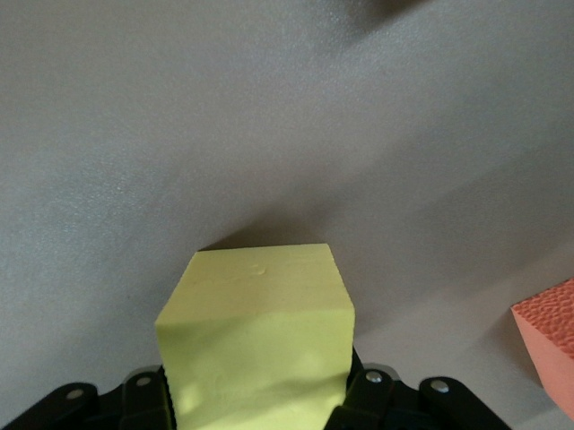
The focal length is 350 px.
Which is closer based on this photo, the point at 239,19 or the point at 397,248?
the point at 239,19

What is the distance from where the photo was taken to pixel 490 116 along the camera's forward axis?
151 millimetres

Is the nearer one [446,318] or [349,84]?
[349,84]

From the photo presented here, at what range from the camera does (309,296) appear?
0.376 ft

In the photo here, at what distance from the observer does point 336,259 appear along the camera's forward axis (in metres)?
0.166

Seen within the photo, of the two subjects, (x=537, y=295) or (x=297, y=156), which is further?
(x=537, y=295)

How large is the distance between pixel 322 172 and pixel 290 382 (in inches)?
3.38

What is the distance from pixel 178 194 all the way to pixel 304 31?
0.087 m

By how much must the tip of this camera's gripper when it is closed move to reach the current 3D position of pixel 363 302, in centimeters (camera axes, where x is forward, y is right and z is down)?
(0.9, 4.8, -1.7)

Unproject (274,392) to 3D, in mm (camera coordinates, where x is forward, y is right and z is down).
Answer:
(112, -5, 58)

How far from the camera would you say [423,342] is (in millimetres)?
181

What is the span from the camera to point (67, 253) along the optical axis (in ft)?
0.525

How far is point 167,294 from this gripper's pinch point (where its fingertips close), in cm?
5.3

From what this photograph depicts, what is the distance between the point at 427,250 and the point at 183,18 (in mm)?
147

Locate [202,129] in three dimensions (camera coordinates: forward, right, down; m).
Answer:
(0.147, -0.037, -0.037)

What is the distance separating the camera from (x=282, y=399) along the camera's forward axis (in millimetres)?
113

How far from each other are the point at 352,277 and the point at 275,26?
0.116m

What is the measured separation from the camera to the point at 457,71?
5.71 inches

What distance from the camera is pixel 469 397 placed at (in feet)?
0.328

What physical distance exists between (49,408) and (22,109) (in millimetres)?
116

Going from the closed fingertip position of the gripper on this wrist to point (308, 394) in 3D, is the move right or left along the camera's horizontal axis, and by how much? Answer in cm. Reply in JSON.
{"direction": "right", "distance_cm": 1.7}

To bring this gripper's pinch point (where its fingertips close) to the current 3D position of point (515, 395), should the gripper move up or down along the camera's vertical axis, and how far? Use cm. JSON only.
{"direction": "down", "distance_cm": 4.1}

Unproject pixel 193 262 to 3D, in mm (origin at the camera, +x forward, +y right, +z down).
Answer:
(149, -41, 20)

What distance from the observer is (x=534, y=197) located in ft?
0.530

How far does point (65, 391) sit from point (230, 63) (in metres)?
0.128
